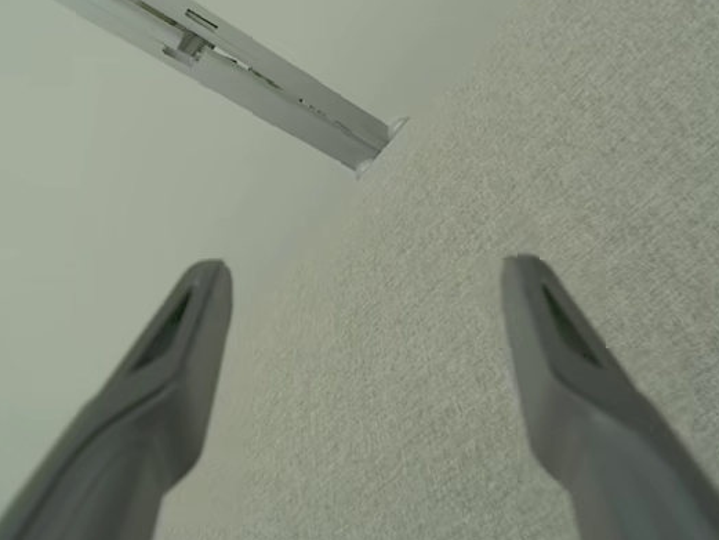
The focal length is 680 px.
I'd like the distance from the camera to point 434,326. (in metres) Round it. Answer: 0.30 metres
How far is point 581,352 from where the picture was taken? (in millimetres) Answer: 89 millimetres
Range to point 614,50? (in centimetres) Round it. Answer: 28 centimetres
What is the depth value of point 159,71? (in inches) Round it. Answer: 29 inches
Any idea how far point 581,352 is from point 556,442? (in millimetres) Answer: 12 millimetres
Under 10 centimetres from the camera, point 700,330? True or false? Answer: false
